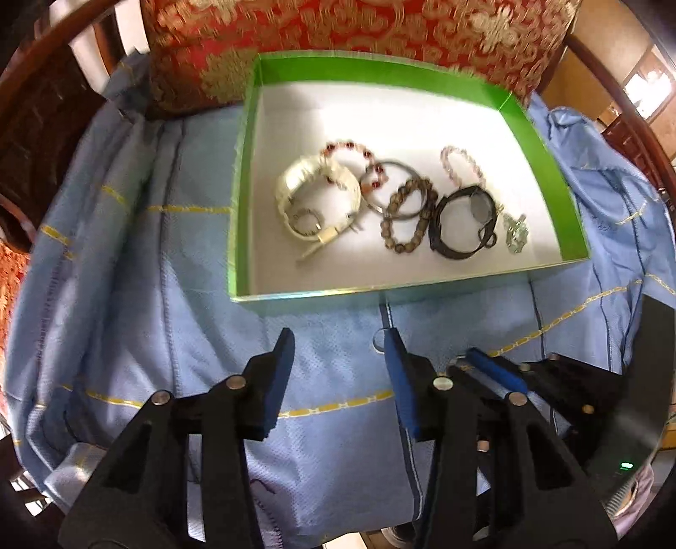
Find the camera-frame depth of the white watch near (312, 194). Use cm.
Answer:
20.5 cm.
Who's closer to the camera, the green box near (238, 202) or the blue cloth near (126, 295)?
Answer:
Should be the green box.
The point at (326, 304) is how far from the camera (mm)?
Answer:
About 146 mm.
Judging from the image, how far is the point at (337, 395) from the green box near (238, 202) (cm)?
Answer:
Estimated: 13.9 cm.
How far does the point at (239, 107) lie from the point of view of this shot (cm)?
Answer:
It's roughly 22.1 cm from the lens.
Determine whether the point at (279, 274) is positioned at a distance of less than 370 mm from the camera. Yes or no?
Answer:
yes
